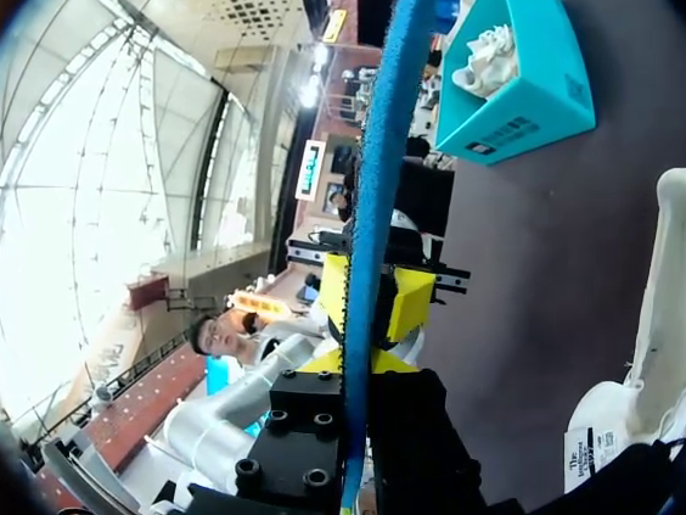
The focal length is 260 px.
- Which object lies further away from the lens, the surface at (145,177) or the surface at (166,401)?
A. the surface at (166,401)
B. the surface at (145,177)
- B
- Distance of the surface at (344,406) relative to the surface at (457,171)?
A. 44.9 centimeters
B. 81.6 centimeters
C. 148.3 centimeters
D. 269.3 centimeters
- B
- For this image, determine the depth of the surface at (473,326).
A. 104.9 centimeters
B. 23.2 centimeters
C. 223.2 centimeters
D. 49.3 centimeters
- D
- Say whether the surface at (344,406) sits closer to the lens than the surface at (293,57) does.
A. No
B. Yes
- B
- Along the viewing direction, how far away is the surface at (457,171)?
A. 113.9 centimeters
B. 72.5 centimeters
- B
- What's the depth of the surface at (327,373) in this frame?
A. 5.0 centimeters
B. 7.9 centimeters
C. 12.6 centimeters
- B
